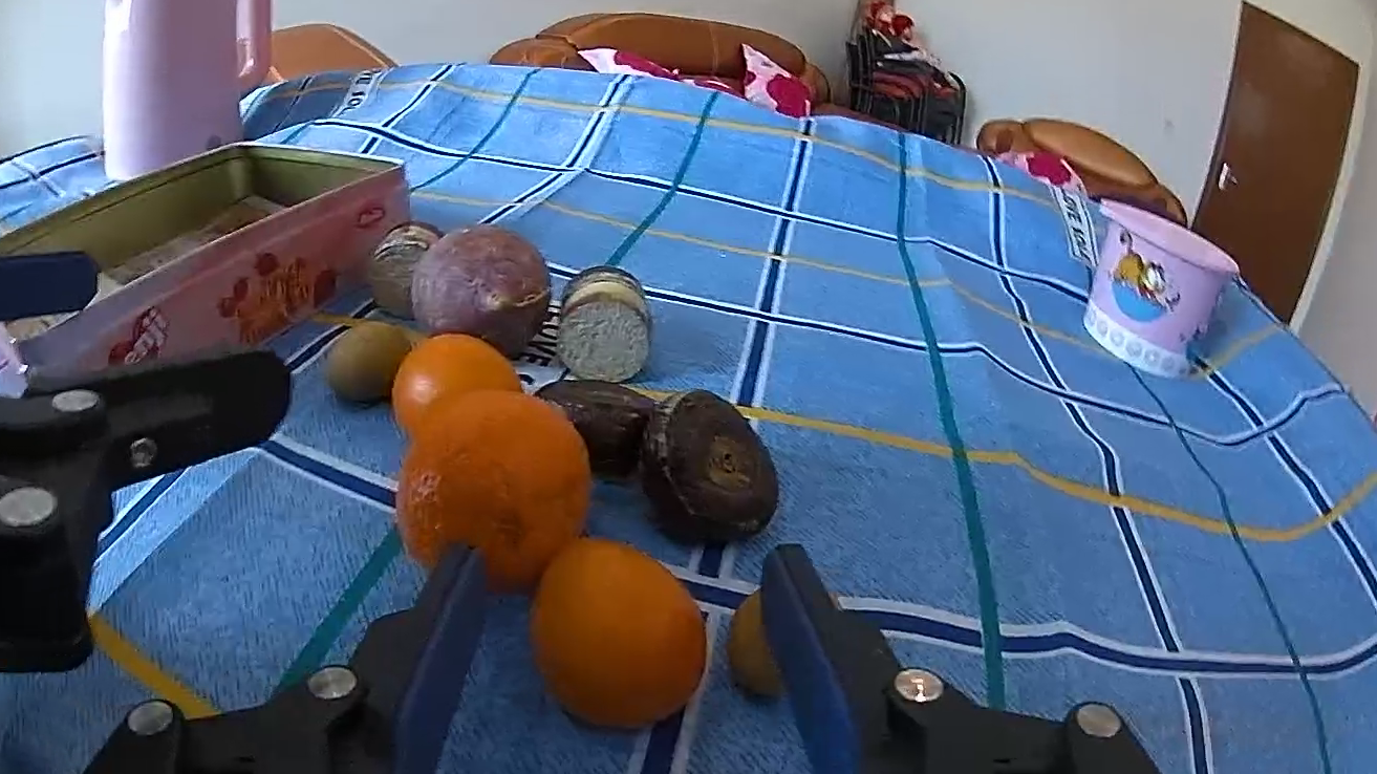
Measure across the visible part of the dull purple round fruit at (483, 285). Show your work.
Actual size ≈ 4.8 cm
Endpoints: (416, 265), (548, 305)
Apparent size = √((548 - 416)² + (305 - 265)²) = 138 px
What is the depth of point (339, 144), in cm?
43.9
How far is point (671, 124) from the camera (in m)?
0.45
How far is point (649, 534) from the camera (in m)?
0.17
